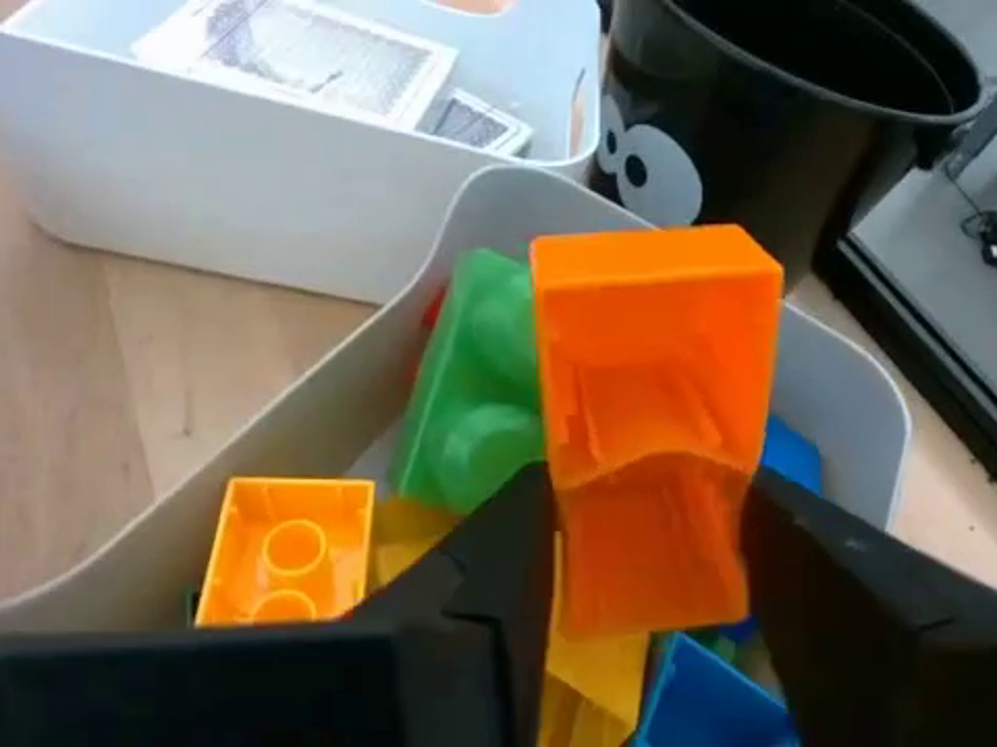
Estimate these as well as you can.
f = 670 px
Q1. Would shoving the blue block near x=707, y=687 leftward bring it closer to the middle of the picture?
A1. yes

Q2. Would the black cup near x=782, y=100 need a longer hook than the blue block near x=707, y=687 to pull it in to the camera?
A2. yes

Q3. By the rule that equal-sized things look smaller with distance, which of two equal-sized objects at these positions would seem smallest, the blue block near x=707, y=687 or the black cup near x=782, y=100?
A3. the black cup

